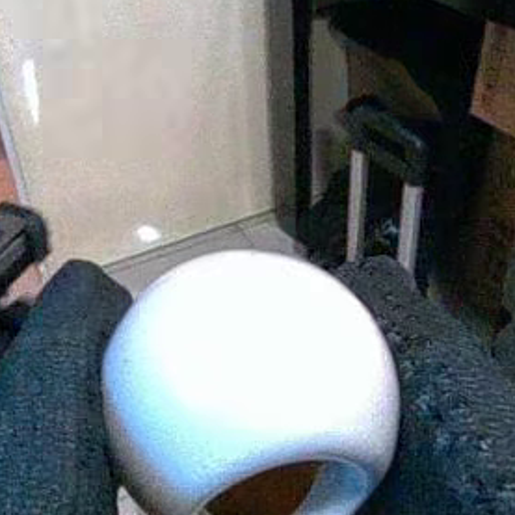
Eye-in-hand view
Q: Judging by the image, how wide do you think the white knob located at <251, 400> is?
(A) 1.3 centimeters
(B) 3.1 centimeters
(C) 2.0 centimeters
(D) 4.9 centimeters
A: B
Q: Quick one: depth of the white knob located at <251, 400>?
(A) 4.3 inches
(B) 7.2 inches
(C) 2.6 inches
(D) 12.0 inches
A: C
